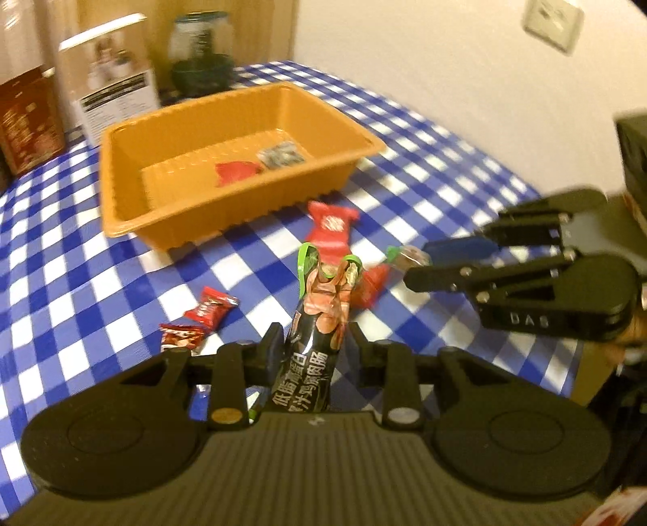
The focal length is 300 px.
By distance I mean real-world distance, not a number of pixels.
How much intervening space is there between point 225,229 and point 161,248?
0.066 metres

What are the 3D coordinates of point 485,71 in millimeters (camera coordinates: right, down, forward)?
(287, -309, 376)

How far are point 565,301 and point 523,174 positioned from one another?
441 mm

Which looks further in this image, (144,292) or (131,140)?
(131,140)

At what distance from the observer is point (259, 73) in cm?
59.0

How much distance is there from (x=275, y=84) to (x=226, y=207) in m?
0.238

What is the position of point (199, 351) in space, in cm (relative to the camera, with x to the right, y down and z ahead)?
(-8.8, 7.3, 20.8)

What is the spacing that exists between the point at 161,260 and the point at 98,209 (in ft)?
0.436

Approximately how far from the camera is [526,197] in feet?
1.285

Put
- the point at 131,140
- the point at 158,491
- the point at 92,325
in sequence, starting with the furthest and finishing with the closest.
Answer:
the point at 131,140 → the point at 92,325 → the point at 158,491

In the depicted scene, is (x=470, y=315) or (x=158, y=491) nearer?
(x=158, y=491)

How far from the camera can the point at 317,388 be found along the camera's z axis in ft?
0.453

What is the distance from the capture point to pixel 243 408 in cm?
6.3

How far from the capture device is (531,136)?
37.6 centimetres

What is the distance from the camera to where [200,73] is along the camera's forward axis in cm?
44.0

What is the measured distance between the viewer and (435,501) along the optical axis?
3.5 cm

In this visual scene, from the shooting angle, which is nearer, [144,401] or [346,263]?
[144,401]

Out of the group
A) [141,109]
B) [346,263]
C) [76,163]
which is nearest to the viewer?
[346,263]

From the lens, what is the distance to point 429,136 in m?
0.465

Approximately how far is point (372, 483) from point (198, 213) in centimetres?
23.5

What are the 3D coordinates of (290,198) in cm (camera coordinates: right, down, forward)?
(-2.5, -5.8, 30.1)

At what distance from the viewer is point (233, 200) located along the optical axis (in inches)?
9.79

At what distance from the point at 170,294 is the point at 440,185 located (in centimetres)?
34.7
